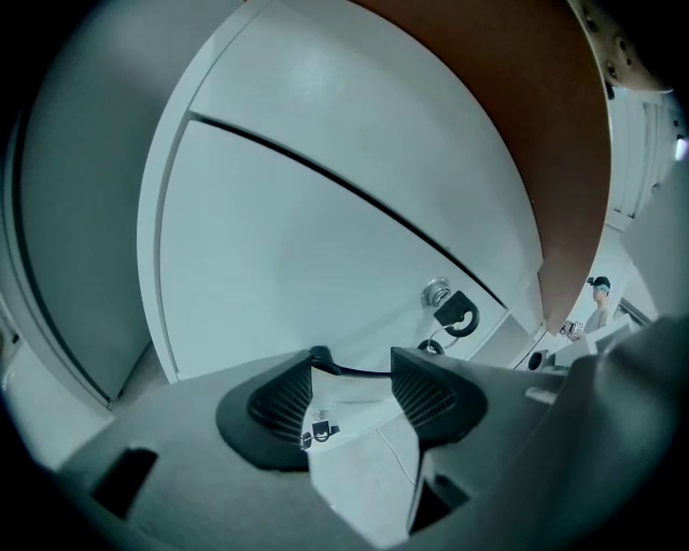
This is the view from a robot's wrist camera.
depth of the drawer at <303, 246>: 3.3 inches
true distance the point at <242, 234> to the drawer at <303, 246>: 1.3 inches
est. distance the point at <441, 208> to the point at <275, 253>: 3.7 inches
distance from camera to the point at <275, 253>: 3.2 inches
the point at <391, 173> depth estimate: 2.7 inches
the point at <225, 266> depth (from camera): 3.0 inches
